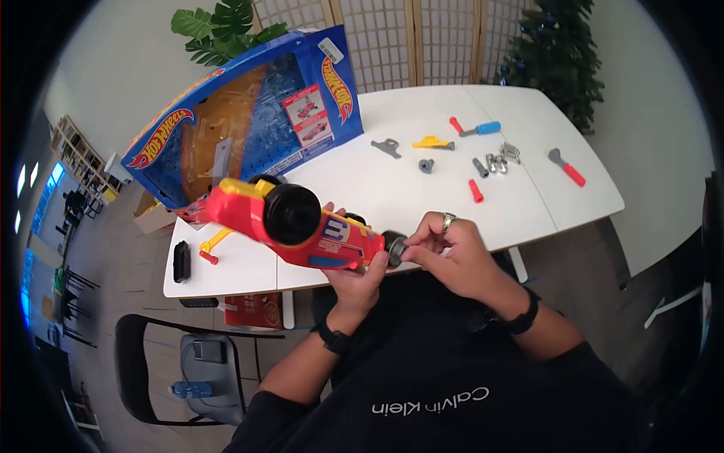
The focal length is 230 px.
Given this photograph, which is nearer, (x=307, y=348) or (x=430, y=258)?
(x=430, y=258)

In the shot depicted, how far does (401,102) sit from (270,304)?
1.029 m

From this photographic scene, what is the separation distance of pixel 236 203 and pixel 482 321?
322 mm

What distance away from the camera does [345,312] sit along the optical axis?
31.0 cm

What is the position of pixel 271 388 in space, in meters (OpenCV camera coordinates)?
(-0.161, 0.263, 0.295)

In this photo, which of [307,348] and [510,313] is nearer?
[510,313]

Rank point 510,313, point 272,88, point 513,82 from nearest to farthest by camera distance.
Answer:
1. point 510,313
2. point 272,88
3. point 513,82

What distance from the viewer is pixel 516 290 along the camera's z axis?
237 millimetres

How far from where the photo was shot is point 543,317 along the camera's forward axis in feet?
0.737

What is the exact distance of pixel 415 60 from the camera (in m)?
1.030

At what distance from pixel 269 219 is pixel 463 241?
7.46 inches

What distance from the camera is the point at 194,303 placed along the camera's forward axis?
44.6cm

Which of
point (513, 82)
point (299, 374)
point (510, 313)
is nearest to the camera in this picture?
point (510, 313)

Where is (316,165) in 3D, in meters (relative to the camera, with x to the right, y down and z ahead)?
(-0.125, -0.154, 0.531)

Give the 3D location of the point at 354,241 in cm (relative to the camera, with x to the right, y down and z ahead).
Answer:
(-1.4, 1.1, 23.6)

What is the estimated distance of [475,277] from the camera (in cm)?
23.8

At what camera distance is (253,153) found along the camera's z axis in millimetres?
515

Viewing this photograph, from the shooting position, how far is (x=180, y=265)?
0.453 meters

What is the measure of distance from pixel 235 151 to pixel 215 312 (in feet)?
3.754

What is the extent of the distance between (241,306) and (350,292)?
78.6 cm

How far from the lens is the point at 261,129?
0.472m

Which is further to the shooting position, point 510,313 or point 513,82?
point 513,82

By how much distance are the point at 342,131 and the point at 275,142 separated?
17.1cm
